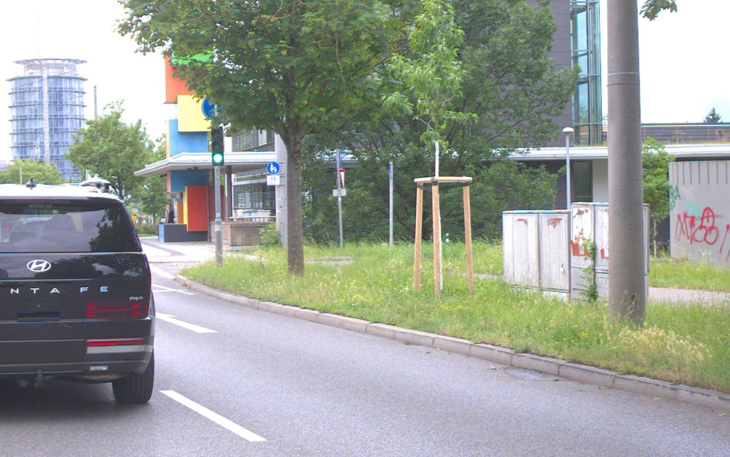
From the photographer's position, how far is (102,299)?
1031 cm

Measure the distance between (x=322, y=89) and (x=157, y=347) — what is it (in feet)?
57.5

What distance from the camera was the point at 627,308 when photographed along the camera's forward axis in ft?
51.8

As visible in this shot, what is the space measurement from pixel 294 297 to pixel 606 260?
5.83 m

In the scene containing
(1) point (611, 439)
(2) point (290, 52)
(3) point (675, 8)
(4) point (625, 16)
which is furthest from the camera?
(2) point (290, 52)

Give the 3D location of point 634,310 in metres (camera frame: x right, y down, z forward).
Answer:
(2.80, 0.85, 15.69)

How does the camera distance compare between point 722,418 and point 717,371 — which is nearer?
point 722,418

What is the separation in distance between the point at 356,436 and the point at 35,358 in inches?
88.1

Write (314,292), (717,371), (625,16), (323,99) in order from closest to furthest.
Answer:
1. (717,371)
2. (625,16)
3. (314,292)
4. (323,99)

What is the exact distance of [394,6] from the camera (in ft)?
81.5

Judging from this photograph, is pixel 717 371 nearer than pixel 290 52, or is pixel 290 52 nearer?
pixel 717 371

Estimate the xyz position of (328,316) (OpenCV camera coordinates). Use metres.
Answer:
(-0.49, 1.18, 20.27)

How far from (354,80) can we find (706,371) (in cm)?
1538

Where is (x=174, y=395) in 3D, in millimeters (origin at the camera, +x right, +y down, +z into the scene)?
(-1536, 1331, 12078)

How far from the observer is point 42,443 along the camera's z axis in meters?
9.83

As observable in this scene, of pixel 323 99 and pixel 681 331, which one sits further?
pixel 323 99

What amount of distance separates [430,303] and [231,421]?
7817 mm

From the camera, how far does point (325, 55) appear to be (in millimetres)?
25740

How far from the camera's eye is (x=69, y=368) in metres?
10.2

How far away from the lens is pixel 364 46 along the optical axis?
2651cm

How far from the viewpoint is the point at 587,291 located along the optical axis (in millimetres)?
19464

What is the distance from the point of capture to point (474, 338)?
16014 millimetres

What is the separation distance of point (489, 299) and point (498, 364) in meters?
4.21
